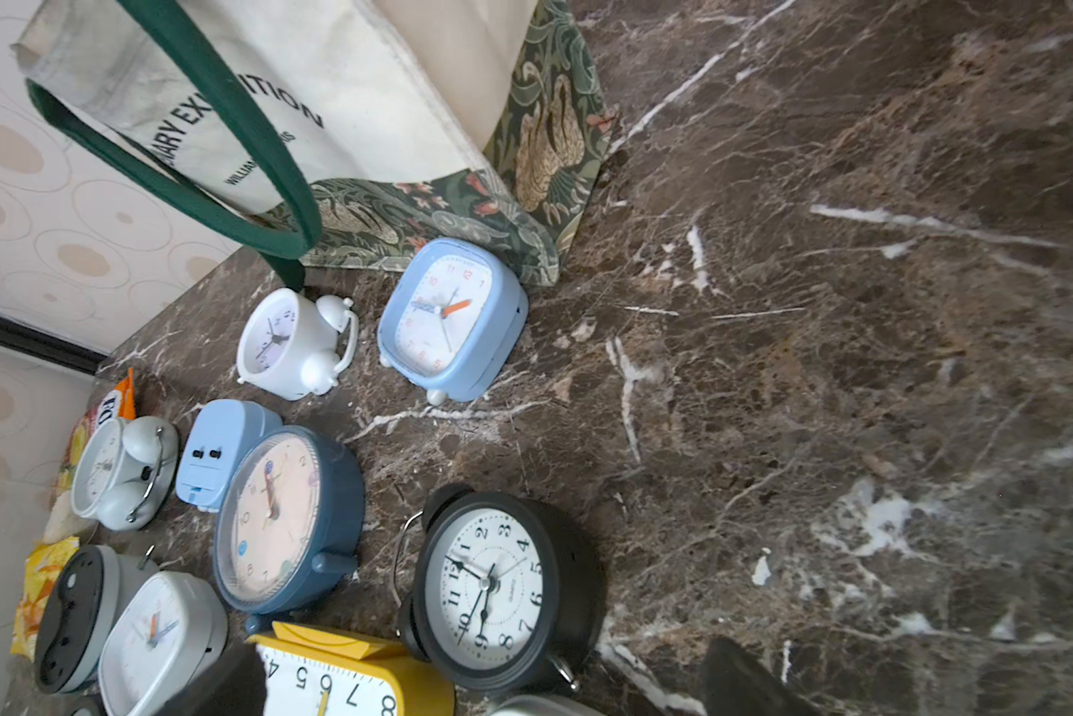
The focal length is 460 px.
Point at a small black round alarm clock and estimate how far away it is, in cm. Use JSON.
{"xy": [504, 605], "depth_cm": 20.7}
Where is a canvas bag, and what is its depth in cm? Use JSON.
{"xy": [382, 126], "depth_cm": 22.0}
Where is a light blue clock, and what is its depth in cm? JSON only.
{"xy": [454, 316], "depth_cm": 29.1}
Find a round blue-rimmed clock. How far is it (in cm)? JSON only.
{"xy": [296, 495], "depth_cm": 32.8}
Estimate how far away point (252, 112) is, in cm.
20.4
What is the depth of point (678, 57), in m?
0.300
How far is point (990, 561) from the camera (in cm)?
15.9
